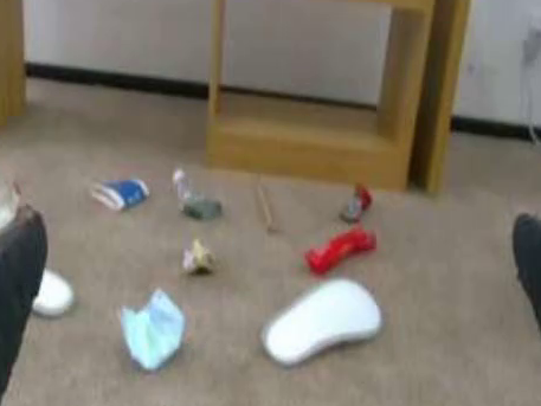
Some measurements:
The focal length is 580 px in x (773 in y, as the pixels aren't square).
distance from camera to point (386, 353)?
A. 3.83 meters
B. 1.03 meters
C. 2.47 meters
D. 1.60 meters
B
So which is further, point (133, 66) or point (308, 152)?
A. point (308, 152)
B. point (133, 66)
B
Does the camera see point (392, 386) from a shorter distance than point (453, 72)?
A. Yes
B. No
A
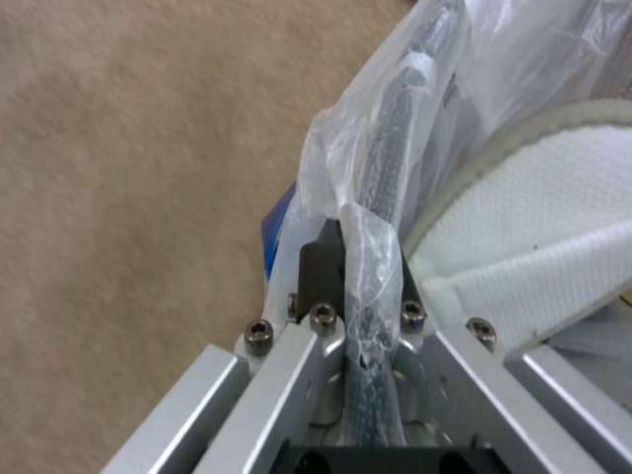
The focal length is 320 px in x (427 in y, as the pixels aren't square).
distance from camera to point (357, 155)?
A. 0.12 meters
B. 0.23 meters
A
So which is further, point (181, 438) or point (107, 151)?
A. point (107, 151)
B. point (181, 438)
A
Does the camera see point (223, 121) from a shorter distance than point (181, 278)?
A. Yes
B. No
B
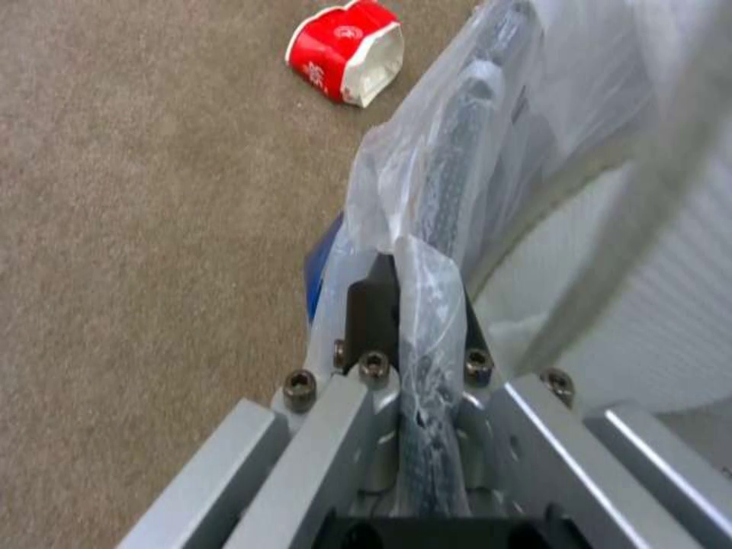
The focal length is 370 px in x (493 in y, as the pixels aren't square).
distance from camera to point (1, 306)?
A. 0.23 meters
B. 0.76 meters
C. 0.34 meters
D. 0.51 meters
C
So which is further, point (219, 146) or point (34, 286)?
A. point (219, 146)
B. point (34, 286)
A
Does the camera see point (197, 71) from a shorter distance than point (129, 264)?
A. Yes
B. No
B
